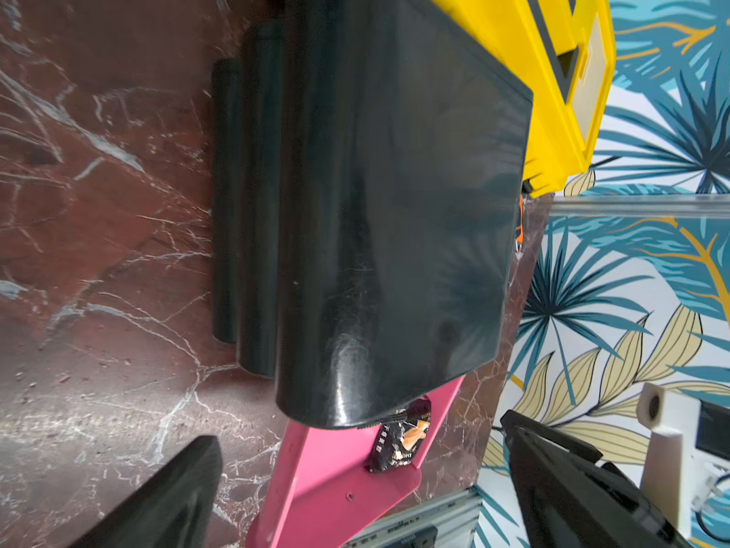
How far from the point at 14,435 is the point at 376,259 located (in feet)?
0.880

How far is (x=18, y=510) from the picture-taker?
20.9 cm

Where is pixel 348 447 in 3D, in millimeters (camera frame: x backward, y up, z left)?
(-274, -145, 15)

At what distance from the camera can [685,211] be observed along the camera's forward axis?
2.143ft

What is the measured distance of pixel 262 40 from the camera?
16.8cm

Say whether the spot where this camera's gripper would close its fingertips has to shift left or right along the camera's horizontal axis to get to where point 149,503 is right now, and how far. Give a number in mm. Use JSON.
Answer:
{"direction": "left", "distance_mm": 47}

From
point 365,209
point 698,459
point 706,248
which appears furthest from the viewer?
point 706,248

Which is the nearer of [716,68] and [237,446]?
[237,446]

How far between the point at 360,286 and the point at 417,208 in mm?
50

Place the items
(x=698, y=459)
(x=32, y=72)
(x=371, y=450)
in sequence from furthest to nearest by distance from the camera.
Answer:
(x=371, y=450)
(x=698, y=459)
(x=32, y=72)

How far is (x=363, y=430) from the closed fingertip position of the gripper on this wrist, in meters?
0.201

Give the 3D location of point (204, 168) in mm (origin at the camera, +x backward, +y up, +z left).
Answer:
(-253, 82, 134)

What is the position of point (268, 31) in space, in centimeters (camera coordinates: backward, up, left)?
(-16.6, 12.4, 5.3)

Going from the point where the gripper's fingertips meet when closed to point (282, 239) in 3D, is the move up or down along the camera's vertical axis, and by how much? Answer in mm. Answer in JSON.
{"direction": "up", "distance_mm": 66}

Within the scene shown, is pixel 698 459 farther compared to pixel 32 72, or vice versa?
pixel 698 459

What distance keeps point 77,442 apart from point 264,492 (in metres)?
0.189

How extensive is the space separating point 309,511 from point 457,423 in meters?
0.463

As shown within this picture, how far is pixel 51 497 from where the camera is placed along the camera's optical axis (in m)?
0.220

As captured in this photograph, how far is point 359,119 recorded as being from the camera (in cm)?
13.0

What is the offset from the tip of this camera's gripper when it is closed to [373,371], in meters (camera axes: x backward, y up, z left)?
(-0.057, 0.005, -0.004)

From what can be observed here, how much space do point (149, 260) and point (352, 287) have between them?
19.0 centimetres

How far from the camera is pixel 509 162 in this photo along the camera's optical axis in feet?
0.701

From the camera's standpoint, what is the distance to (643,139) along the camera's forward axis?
0.549 m

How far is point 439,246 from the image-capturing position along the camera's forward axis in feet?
0.574

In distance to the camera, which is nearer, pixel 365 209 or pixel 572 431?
pixel 365 209

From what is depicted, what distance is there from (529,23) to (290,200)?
0.211m

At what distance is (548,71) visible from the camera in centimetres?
24.5
